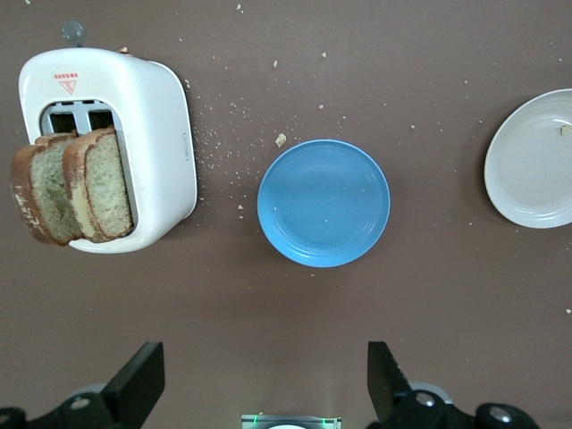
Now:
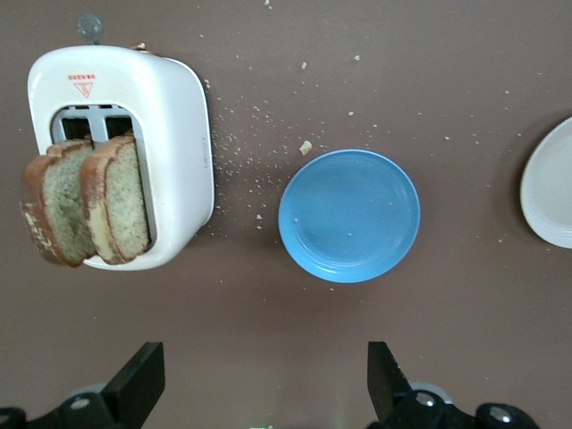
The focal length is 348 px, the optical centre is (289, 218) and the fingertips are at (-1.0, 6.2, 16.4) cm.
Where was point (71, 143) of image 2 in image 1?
[57, 135]
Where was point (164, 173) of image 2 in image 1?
[143, 161]
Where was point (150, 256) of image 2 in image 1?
[133, 239]
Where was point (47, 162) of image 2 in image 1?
[35, 149]
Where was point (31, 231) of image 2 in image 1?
[21, 211]
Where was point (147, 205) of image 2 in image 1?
[128, 191]
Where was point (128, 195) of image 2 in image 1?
[109, 181]
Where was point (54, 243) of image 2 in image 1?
[42, 222]
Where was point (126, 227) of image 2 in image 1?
[108, 209]
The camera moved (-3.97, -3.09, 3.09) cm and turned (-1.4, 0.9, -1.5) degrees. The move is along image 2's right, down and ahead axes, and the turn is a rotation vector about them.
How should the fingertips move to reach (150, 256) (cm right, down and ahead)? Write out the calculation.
Match in image 1: (133, 239)
Lens distortion: small
Corrected for the turn = (133, 239) rotated by (1.4, -0.9, 1.5) degrees = (126, 226)
Disparity in y = 226 − 256 = -30 px
Pixels from centre = 226 − 218 = 8 px
Depth = (focal length × move down − pixels from centre × move ahead) / disparity = (348 × (-3.09) − 8 × 3.09) / (-30) = (-1075.32 − 24.72) / (-30) = -1100.04 / (-30) = 36.7 cm
Right of the camera = (x − centre x) × depth / focal length = (150 − 289) × 36.7 / 348 = -14.7 cm
Down from the camera = (y − centre y) × depth / focal length = (256 − 218) × 36.7 / 348 = 4.0 cm
From the fingertips = (right, down, depth) − fingertips = (-14.7, 4.0, 36.7) − (-1.0, 6.2, 16.4) = (-13.7, -2.2, 20.3) cm
Between the fingers? no
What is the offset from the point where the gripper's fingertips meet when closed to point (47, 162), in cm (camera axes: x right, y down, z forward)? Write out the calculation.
Match in image 1: (35, 149)
Lens distortion: small
Corrected for the turn = (35, 149) rotated by (1.4, -0.9, 1.5) degrees = (27, 132)
Disparity in y = 132 − 162 = -30 px
Pixels from centre = 132 − 218 = -86 px
Depth = (focal length × move down − pixels from centre × move ahead) / disparity = (348 × (-3.09) − (-86) × 3.09) / (-30) = (-1075.32 − (-265.74)) / (-30) = -809.58 / (-30) = 27.0 cm
Right of the camera ≈ -19.0 cm
Down from the camera ≈ -4.4 cm
From the fingertips = (right, down, depth) − fingertips = (-19.0, -4.4, 27.0) − (-1.0, 6.2, 16.4) = (-18.0, -10.6, 10.6) cm
Between the fingers? no
